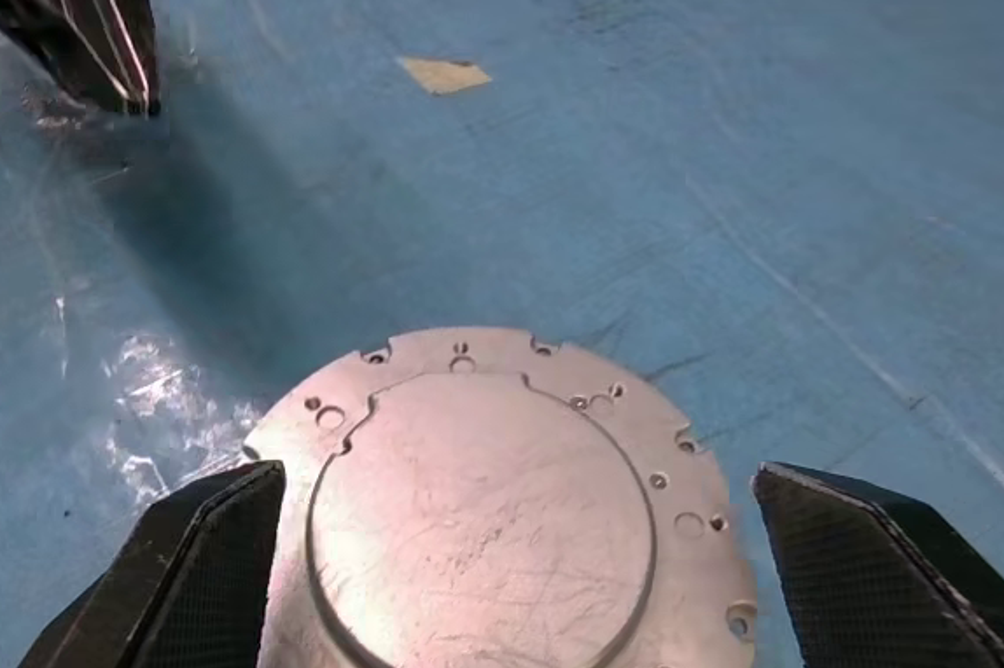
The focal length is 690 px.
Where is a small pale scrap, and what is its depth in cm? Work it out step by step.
Position in the image: (439, 77)
Edge pixels: (412, 75), (490, 81)
Size in the image = √((490 - 412)² + (81 - 75)²) = 78 px
Physical size ≈ 3.0 cm
Depth = focal length × physical size / size in the image = 690 × 3.0 / 78 = 26.5 cm
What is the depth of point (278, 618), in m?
0.097
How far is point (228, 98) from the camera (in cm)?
24.9
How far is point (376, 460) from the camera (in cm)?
10.7
